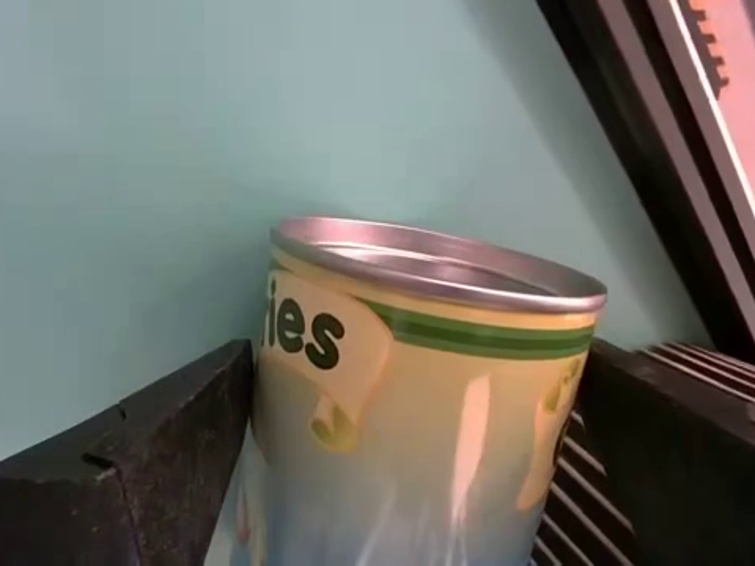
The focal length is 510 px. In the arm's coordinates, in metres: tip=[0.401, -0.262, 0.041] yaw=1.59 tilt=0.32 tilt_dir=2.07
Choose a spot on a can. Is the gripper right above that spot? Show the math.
Can: at (428, 335)
Where the gripper would land: (429, 368)
Gap right in the picture ≈ -0.013 m
Gap up in the picture ≈ 0.017 m
Picture right, in the arm's axes = (cos(yaw), sin(yaw)) = (cos(1.59), sin(1.59)) = (-0.019, 1.000)
Picture up, in the arm's axes = (-sin(yaw), cos(yaw)) = (-1.000, -0.019)
Move = gap right * picture right + gap up * picture up = -0.013 * (-0.019, 1.000) + 0.017 * (-1.000, -0.019) = (-0.017, -0.013) m
Target = tip + move = (0.401, -0.262) + (-0.017, -0.013) = (0.384, -0.275) m
Length of the move = sqrt((-0.017)^2 + (-0.013)^2) = 0.021 m
Lined up (within 0.02 m)? 0.021 >= 0.02, so no
